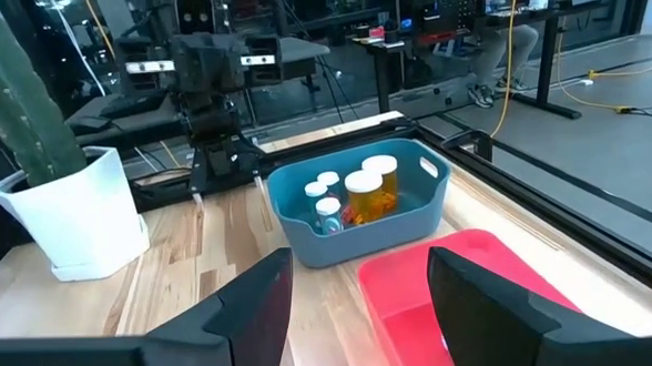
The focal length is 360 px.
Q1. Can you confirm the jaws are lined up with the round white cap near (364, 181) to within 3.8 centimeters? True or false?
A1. False.

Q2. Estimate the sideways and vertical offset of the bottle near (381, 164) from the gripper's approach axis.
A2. Right: 5.4 centimeters / down: 6.6 centimeters.

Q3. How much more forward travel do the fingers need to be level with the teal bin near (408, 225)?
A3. Approx. 27.6 centimeters.

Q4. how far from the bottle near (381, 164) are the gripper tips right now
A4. Approx. 37.2 centimeters.

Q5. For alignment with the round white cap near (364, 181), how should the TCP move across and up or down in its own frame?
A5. Right: 2.8 centimeters / down: 7.7 centimeters.

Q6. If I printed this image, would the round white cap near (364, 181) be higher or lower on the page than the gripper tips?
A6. Higher.

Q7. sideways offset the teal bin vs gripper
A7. Right: 7.5 centimeters.

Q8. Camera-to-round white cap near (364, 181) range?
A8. Approx. 43.9 centimeters.

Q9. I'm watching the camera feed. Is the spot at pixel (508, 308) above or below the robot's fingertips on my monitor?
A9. Below.

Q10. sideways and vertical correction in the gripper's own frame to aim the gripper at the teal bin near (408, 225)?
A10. Right: 7.5 centimeters / down: 11.5 centimeters.

